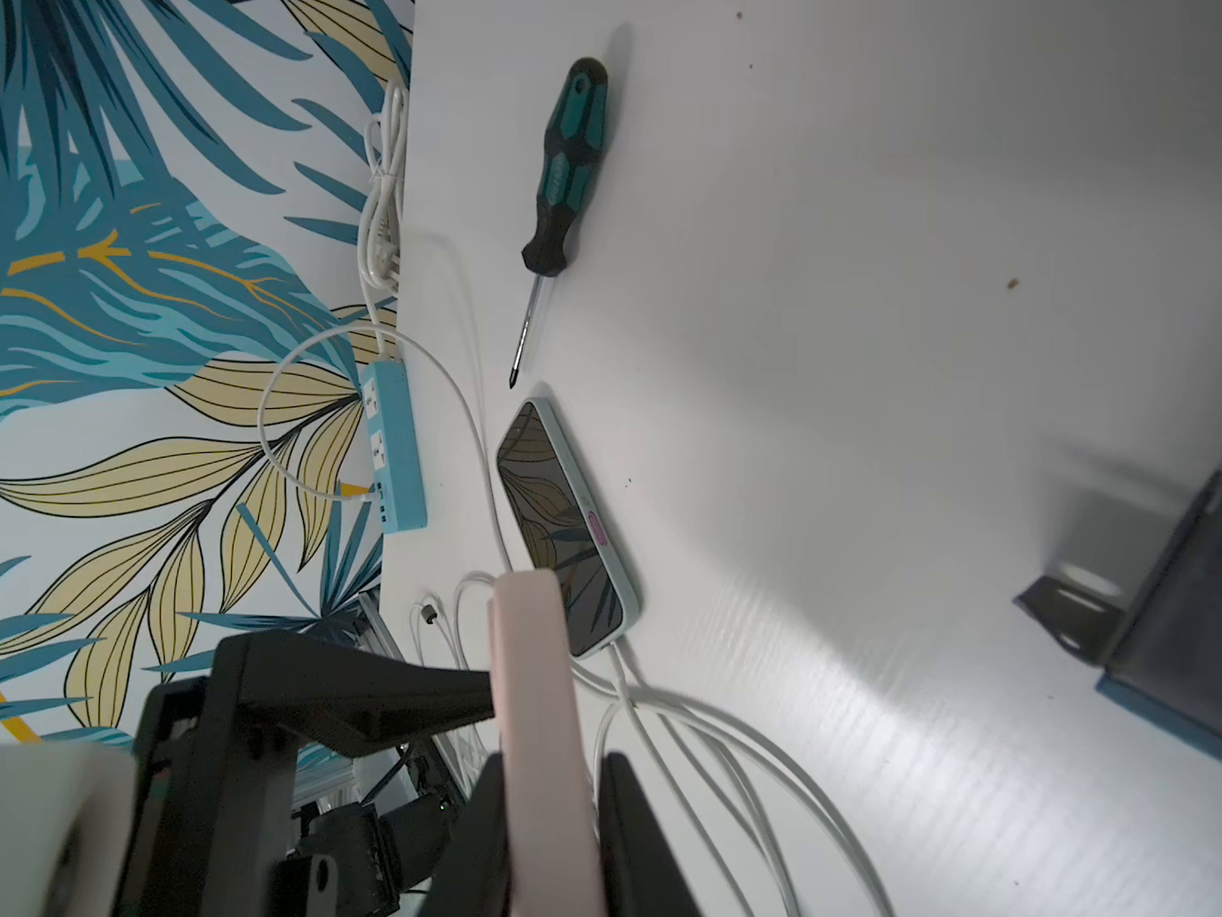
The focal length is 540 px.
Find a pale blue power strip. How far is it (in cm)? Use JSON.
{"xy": [384, 382], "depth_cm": 53.4}
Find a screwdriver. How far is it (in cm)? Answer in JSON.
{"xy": [576, 128], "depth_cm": 27.5}
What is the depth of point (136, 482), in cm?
54.3
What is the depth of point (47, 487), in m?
0.502
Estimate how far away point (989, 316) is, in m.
0.166
